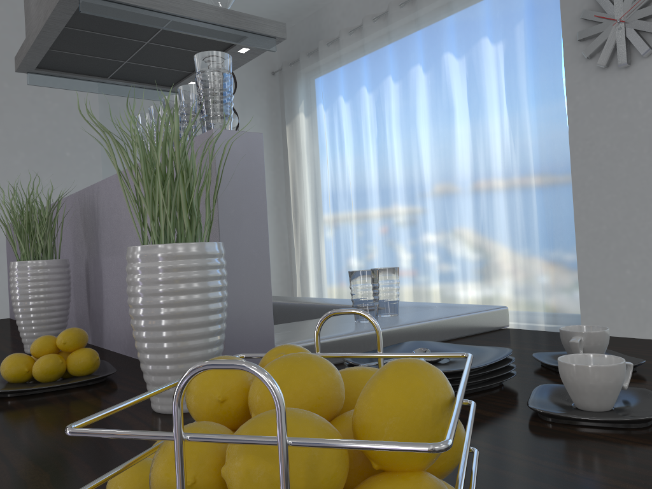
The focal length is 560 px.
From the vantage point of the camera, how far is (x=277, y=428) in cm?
24

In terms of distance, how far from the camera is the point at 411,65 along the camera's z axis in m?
4.60

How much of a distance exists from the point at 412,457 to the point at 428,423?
0.06 ft

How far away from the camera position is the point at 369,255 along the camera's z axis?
507 centimetres

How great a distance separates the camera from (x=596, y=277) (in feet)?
11.0

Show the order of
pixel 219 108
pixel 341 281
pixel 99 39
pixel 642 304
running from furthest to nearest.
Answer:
pixel 341 281 → pixel 642 304 → pixel 99 39 → pixel 219 108

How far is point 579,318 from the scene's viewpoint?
3547 millimetres

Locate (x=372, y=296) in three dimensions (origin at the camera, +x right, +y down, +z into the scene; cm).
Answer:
(11, 12, 128)

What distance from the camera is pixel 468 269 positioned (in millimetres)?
4209

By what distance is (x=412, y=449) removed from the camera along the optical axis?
0.22 m

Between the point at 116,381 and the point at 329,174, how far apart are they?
444cm

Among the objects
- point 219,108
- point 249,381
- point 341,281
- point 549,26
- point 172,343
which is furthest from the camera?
point 341,281

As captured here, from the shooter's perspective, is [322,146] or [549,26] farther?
[322,146]

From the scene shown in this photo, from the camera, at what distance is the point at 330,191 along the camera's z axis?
5.38 m

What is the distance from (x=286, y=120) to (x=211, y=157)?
520 cm

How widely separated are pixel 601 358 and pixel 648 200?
2.79m

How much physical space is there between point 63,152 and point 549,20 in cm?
341

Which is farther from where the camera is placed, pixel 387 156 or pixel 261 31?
pixel 387 156

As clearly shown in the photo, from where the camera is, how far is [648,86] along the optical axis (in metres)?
3.09

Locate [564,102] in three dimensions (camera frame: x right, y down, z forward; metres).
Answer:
(1.51, -0.90, 3.57)

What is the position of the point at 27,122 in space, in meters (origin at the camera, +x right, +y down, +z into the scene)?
(-2.05, -0.84, 3.88)

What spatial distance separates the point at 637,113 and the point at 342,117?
107 inches

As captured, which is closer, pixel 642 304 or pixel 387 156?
pixel 642 304
